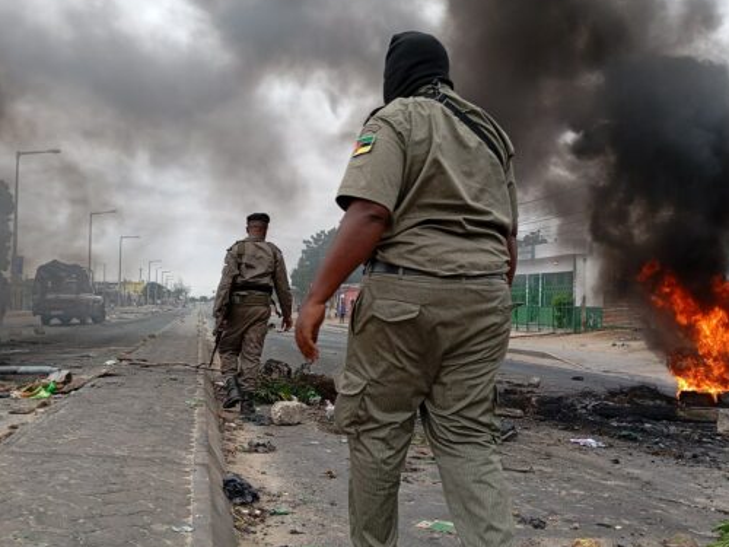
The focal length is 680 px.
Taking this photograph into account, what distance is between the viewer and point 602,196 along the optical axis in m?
12.3

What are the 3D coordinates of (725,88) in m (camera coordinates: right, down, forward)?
(6.04, -3.10, 11.51)

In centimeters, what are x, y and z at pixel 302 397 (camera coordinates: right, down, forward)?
(-62, 124, 672)

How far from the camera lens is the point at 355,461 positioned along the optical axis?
2052 millimetres

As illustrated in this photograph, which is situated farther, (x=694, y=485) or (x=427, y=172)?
(x=694, y=485)

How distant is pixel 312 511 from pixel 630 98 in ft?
33.4

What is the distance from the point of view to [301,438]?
5.03 m

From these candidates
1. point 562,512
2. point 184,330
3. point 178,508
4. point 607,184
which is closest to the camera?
point 178,508

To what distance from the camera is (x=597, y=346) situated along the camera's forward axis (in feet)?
65.4

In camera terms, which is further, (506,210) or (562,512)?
(562,512)

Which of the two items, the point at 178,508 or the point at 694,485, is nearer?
the point at 178,508

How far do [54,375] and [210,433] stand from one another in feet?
11.1

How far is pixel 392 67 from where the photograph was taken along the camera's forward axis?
2299 mm

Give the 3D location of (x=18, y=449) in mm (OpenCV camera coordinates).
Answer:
(-1811, 923, 3480)

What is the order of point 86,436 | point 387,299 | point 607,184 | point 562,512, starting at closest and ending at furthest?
point 387,299 → point 562,512 → point 86,436 → point 607,184

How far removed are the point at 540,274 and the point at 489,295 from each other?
29.6 metres

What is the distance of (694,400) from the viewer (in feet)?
22.6

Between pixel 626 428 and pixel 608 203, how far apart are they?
7006 millimetres

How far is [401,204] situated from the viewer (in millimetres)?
2041

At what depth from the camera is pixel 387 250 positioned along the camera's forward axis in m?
2.02

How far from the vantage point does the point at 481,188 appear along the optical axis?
6.87 feet

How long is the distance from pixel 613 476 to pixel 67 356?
9.35 m

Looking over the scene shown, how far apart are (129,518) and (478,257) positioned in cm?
160
